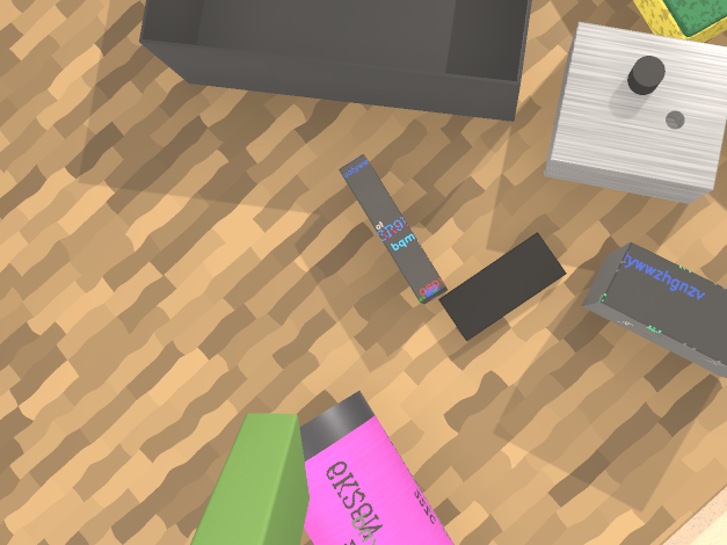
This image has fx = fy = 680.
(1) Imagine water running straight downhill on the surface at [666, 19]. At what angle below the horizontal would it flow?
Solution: 89°
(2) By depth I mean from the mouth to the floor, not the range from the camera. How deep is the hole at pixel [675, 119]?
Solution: 0.012 m
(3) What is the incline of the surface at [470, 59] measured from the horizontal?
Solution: 0°
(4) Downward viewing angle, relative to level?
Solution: 79°
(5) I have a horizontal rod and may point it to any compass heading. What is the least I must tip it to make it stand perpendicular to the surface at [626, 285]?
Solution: 90°
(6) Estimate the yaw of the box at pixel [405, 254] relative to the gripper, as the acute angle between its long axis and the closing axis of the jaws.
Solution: 58°
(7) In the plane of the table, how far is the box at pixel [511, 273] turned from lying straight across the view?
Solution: 34°
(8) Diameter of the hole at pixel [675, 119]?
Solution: 0.009 m
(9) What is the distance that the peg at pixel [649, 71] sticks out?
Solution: 0.012 m
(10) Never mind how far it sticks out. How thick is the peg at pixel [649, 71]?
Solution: 0.015 m
